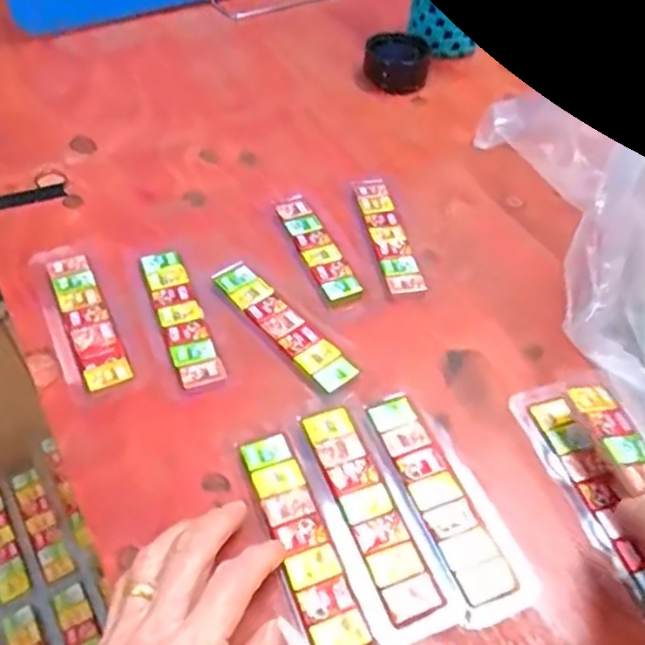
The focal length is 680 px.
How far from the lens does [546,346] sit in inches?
17.29

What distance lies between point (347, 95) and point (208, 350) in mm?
345

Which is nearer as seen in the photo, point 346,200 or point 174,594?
point 174,594

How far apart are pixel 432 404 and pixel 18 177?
0.376m

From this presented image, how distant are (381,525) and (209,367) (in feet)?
0.459

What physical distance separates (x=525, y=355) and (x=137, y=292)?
0.257m

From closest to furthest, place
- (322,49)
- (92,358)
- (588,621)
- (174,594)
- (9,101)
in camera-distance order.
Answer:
1. (174,594)
2. (588,621)
3. (92,358)
4. (9,101)
5. (322,49)

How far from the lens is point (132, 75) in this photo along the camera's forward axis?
0.651 meters

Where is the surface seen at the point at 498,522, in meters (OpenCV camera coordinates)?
(0.091, 0.103, 0.349)

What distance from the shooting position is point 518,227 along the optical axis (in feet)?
1.718

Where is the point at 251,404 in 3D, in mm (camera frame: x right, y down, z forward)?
(-41, 48, 392)

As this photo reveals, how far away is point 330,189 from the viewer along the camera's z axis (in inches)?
21.41

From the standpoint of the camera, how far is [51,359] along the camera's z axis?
0.416m

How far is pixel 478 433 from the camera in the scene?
0.391 metres

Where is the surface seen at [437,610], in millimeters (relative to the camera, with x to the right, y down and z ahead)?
(54, 135, 317)

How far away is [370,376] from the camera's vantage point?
1.346ft

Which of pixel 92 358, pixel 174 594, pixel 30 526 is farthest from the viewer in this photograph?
pixel 30 526

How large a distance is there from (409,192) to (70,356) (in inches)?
11.36

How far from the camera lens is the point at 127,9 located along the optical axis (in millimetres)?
747

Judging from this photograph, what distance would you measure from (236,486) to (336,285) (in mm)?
160

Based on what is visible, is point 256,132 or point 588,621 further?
point 256,132

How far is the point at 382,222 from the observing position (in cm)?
50.8

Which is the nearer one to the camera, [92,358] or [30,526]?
[92,358]
